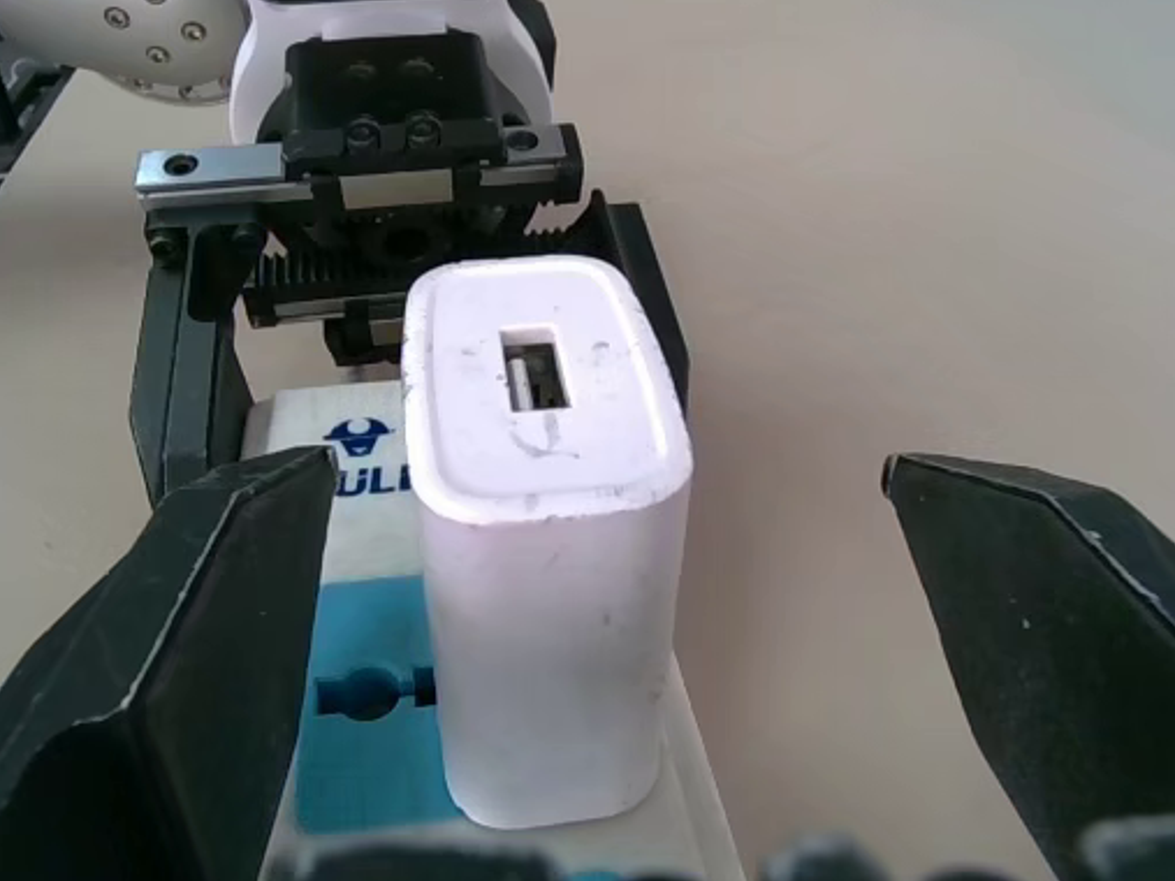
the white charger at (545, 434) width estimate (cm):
2.5
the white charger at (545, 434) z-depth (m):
0.090
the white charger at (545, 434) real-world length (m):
0.066
